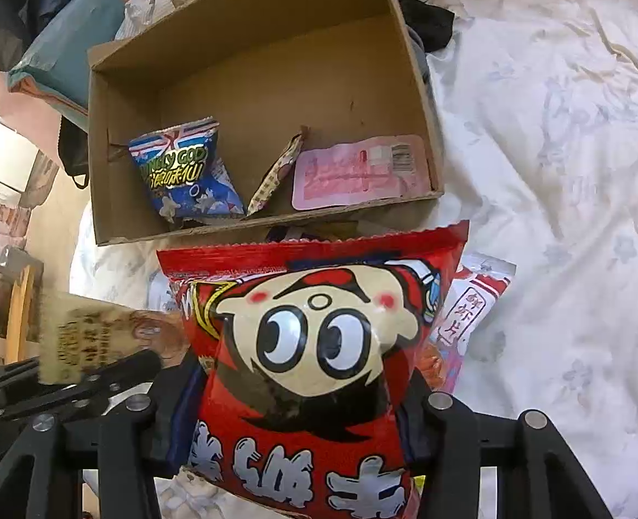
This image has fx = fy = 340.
Of the surface at (64,69) and the red snack bag @ (318,354), which one is farther from the camera? It may not be in the frame, in which case answer "None".
surface at (64,69)
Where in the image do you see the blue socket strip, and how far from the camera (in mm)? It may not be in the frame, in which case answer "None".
None
I want to know how far the surface at (66,488) is from the camera. Give it in mm. Leave out the unit.
47
